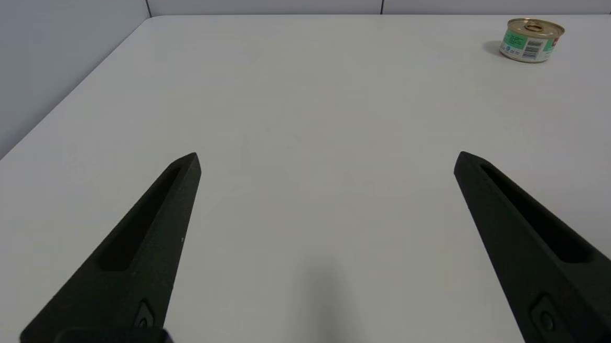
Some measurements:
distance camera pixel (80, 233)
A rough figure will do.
Estimated at 22 cm.
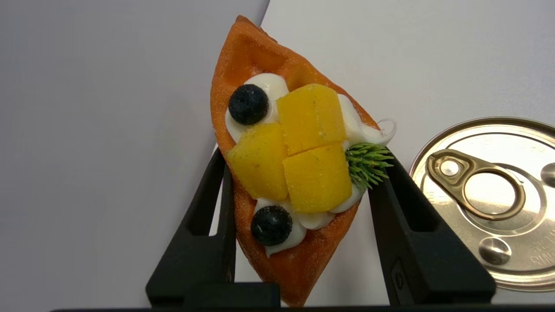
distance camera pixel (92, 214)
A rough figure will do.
Estimated at 15 cm.
